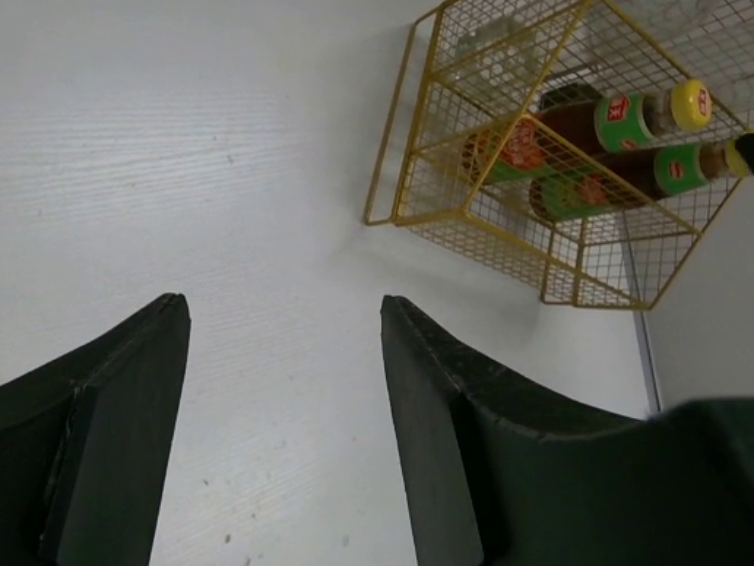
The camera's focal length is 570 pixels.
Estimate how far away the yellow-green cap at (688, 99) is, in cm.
37.6
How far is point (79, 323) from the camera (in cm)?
38.0
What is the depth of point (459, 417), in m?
0.075
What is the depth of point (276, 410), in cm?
45.0
